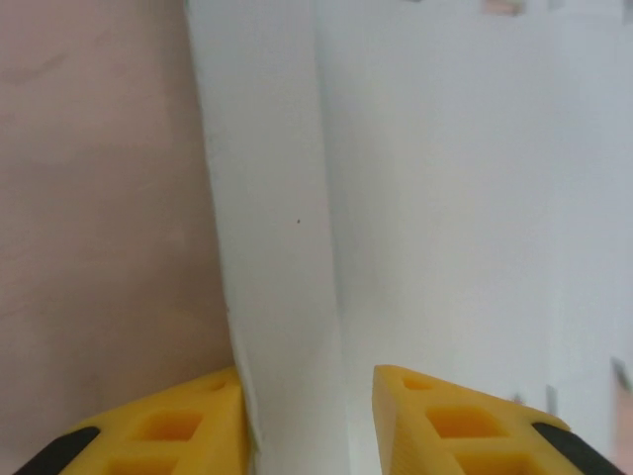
What distance is the spot at pixel (407, 286) from the camera at? Answer: 0.120m
At what distance from the camera does the spot at pixel (568, 205) appear? Answer: 0.151m
The spot at pixel (521, 237) nearer to the lens than the spot at pixel (84, 314)? Answer yes or no. Answer: No
What's the additional depth of the spot at pixel (582, 234) compared with the spot at pixel (235, 368)? Answer: 0.071m
How far is the spot at pixel (238, 369) from me, looking through this camera? Answer: 0.086m
